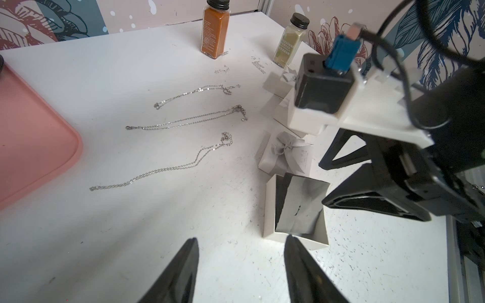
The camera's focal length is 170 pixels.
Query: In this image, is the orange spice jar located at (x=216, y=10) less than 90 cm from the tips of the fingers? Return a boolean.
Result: True
